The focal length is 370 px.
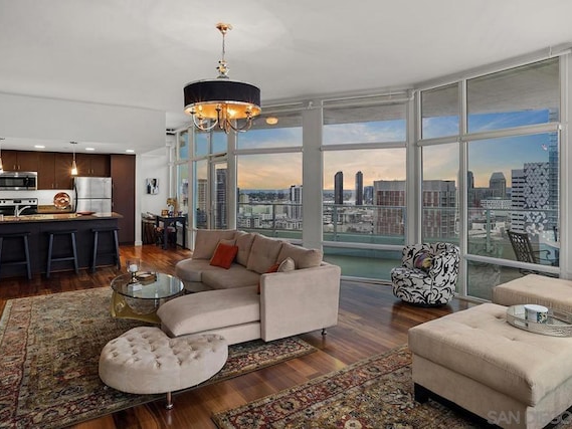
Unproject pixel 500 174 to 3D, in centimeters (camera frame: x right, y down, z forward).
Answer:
(274, -52, 469)

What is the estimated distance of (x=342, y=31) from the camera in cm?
368

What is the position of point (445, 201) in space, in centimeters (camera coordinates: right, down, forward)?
(234, -19, 537)

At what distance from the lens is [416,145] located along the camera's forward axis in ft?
18.4

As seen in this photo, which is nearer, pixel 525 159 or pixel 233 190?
pixel 525 159

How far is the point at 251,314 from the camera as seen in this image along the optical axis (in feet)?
11.3

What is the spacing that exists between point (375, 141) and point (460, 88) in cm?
143

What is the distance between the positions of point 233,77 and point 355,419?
176 inches

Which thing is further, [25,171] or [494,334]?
[25,171]

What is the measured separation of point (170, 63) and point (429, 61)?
3.21 meters

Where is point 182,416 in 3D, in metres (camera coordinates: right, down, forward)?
(-0.68, 1.32, 2.44)

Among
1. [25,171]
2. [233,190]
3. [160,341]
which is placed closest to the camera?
[160,341]

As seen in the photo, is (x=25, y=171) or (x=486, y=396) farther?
(x=25, y=171)

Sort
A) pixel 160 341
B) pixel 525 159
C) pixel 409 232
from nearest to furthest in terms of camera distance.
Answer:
pixel 160 341 → pixel 525 159 → pixel 409 232

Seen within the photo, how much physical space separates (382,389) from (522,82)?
4.02 m

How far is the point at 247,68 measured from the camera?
4841 mm

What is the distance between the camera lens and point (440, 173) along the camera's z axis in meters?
5.41

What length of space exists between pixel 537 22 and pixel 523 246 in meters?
2.50

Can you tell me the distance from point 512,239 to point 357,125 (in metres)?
2.85

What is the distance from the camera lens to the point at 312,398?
104 inches

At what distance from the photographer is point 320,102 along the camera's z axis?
625 centimetres

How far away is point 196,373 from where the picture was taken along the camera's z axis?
2.50 metres

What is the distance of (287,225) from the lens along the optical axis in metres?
6.83
